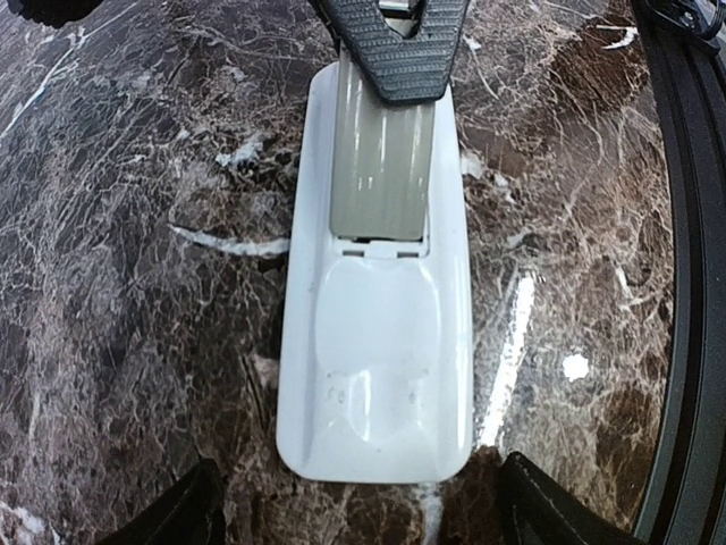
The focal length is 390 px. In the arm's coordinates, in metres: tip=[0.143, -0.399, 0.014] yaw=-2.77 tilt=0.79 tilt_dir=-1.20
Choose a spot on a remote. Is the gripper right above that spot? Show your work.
Remote: at (374, 342)
Spot straight below the gripper: (362, 480)
Offset right in the image ~ 0.003 m
Offset up in the image ~ 0.035 m
Image right, in the arm's axes = (cos(yaw), sin(yaw)) = (cos(-2.77), sin(-2.77)) = (-0.932, -0.363)
Image up, in the arm's axes = (-sin(yaw), cos(yaw)) = (0.363, -0.932)
Move = offset right * image right + offset up * image up = 0.003 * (-0.932, -0.363) + 0.035 * (0.363, -0.932) = (0.010, -0.034) m
New position = tip + move = (0.143, -0.399) + (0.010, -0.034) = (0.153, -0.433) m
Length of the move = sqrt(0.010**2 + (-0.034)**2) = 0.035 m
Lined up (within 0.02 m)? 0.035 >= 0.02, so no
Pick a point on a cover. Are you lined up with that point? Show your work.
Cover: at (385, 170)
Spot straight below the gripper: (362, 480)
Offset right in the image ~ 0.006 m
Offset up in the image ~ 0.072 m
Image right, in the arm's axes = (cos(yaw), sin(yaw)) = (cos(-2.77), sin(-2.77)) = (-0.932, -0.363)
Image up, in the arm's axes = (-sin(yaw), cos(yaw)) = (0.363, -0.932)
Move = offset right * image right + offset up * image up = 0.006 * (-0.932, -0.363) + 0.072 * (0.363, -0.932) = (0.021, -0.069) m
New position = tip + move = (0.143, -0.399) + (0.021, -0.069) = (0.164, -0.468) m
Length of the move = sqrt(0.021**2 + (-0.069)**2) = 0.072 m
Lined up (within 0.02 m)? 0.072 >= 0.02, so no
